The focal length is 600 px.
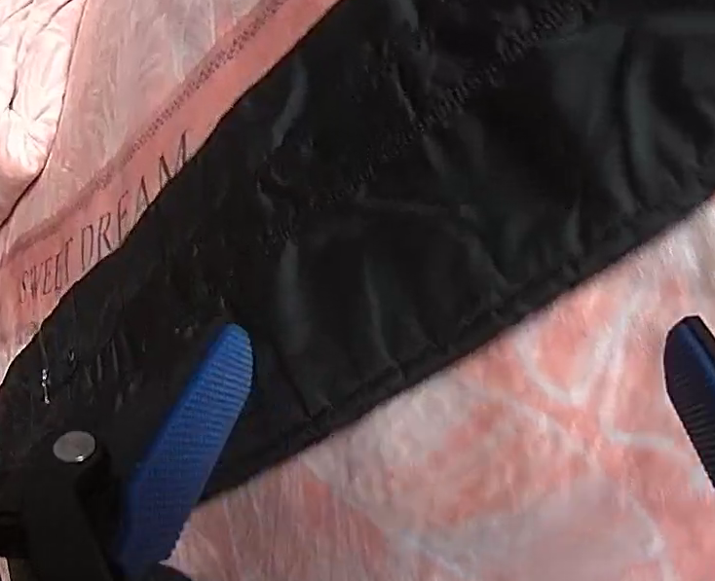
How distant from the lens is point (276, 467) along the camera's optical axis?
30.0 cm

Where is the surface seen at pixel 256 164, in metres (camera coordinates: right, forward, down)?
(-0.057, 0.326, -0.068)

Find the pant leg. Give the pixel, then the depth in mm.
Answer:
(554, 78), 208 mm

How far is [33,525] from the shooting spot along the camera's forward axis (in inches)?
2.52

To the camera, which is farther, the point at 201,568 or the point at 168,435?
the point at 201,568

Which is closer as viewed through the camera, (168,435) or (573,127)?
(168,435)

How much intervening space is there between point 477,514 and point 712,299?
0.119 metres

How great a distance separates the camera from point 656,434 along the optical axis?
7.01 inches

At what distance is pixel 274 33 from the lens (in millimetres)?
354

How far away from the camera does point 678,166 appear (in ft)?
0.577

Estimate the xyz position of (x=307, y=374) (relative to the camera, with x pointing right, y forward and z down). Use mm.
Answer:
(-24, 282, 40)

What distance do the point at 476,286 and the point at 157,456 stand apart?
0.163 m

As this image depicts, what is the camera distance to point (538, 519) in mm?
203

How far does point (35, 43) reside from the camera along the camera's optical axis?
67.5 cm

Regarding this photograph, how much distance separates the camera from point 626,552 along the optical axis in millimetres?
179

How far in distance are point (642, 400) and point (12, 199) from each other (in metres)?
0.805

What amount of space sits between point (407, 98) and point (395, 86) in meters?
0.011

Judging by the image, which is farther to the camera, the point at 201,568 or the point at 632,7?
the point at 201,568
